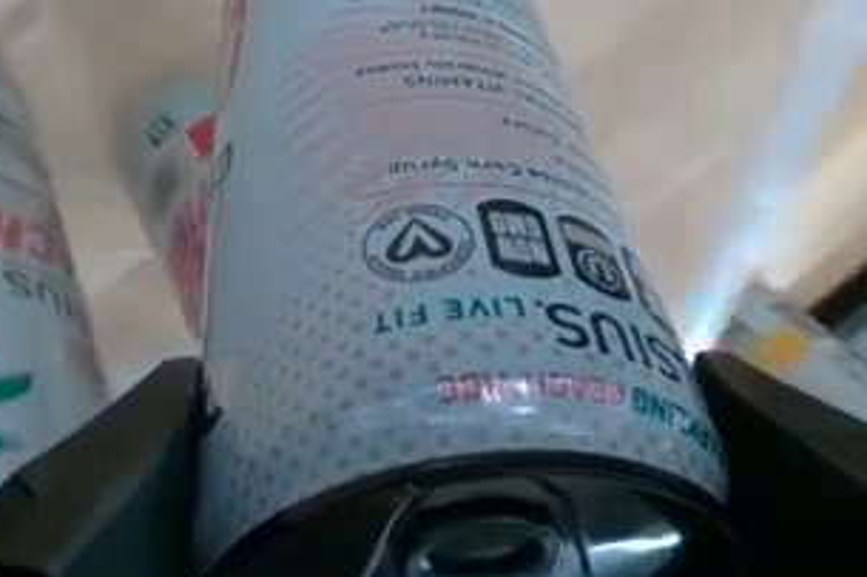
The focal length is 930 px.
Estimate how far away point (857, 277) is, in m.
0.489
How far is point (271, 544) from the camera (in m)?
0.082
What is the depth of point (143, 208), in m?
0.257
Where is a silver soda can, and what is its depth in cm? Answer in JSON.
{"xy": [470, 555], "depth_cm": 8.7}
